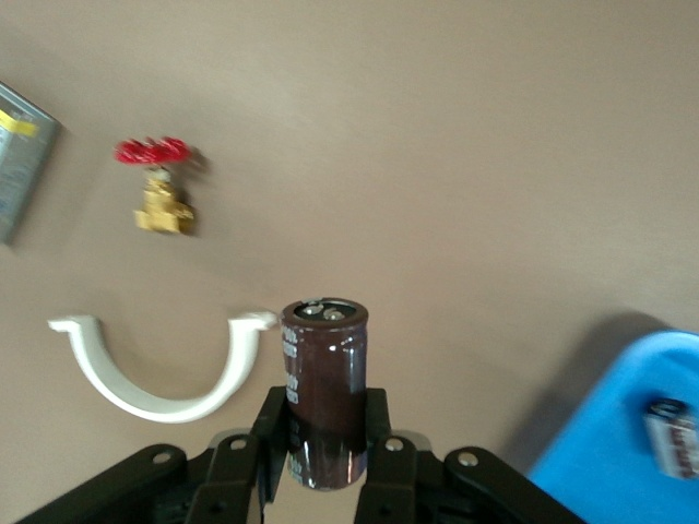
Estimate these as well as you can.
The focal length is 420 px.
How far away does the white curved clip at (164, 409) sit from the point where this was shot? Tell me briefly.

Somewhere near 0.372m.

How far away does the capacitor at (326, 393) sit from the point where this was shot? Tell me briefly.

Somewhere near 0.138m.

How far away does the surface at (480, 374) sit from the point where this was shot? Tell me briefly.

Somewhere near 0.335m.

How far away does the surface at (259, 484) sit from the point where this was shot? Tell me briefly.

Somewhere near 0.110m.

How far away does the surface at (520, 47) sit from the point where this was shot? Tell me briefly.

Somewhere near 0.294m.

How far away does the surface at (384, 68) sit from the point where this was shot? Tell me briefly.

Somewhere near 0.311m.

